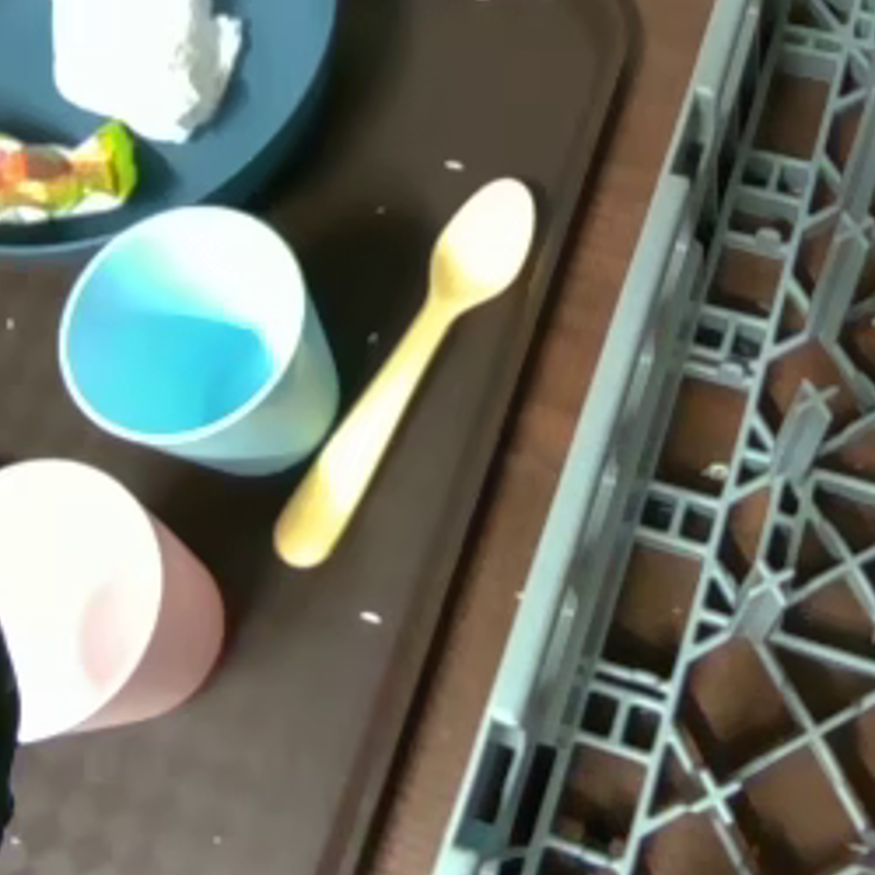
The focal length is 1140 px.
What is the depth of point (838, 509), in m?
0.379
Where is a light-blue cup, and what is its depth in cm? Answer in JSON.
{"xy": [197, 358], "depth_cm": 39.2}
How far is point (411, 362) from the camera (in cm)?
41.2
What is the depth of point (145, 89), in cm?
44.6
